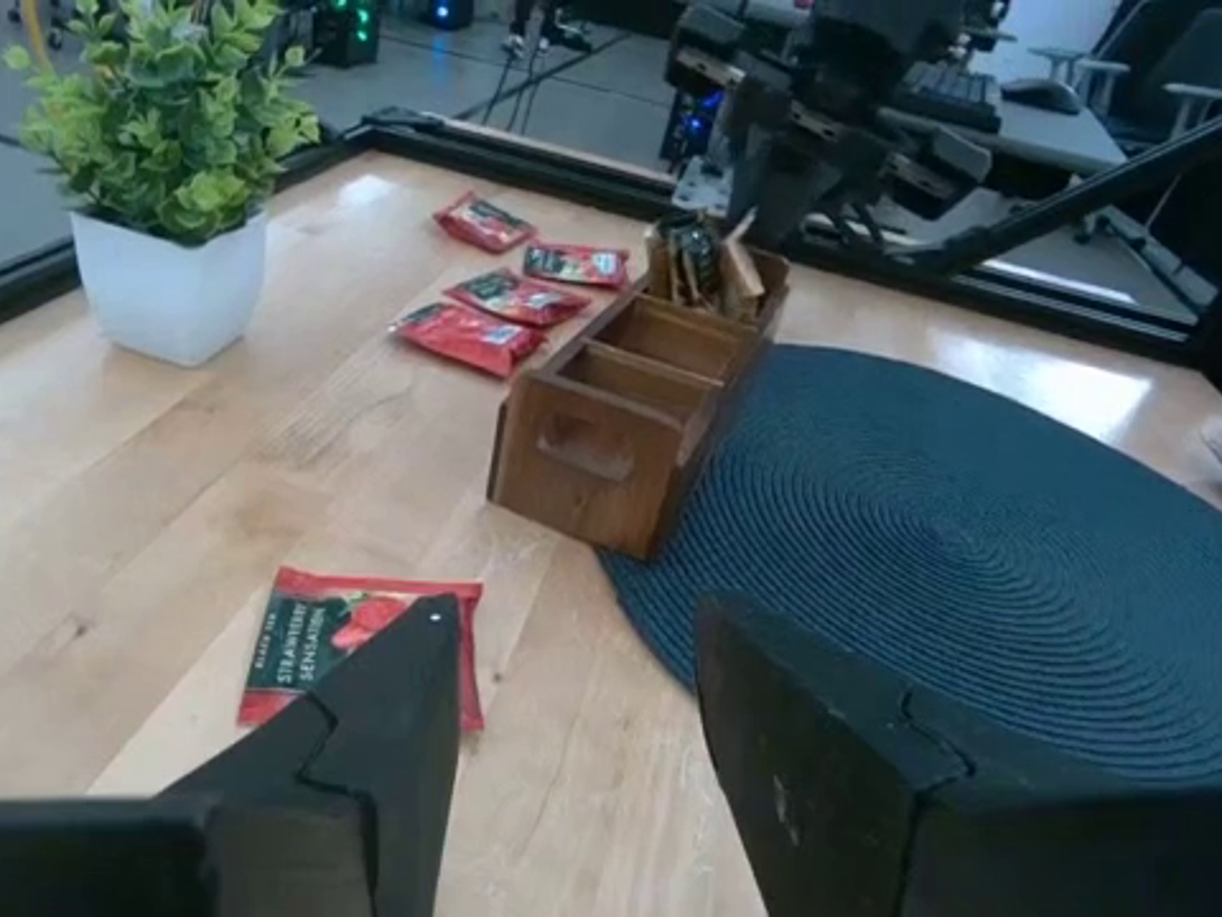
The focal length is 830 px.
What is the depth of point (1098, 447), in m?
0.491
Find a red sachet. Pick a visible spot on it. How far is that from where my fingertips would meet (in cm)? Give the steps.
Where the fingertips would meet: pixel (572, 611), depth ≈ 11.0 cm
Red sachet: pixel (451, 329), depth ≈ 47.4 cm
Forward = object depth − fingertip depth = 47.4 − 11.0 = 36.4 cm
Right of the fingertips ≈ -3.5 cm
Down from the fingertips ≈ -9.8 cm
Straight-line distance = √(forward² + right² + down²) = √(36.4² + (-3.5)² + (-9.8)²) = 37.9 cm
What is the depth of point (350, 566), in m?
0.320
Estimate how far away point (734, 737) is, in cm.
9.0
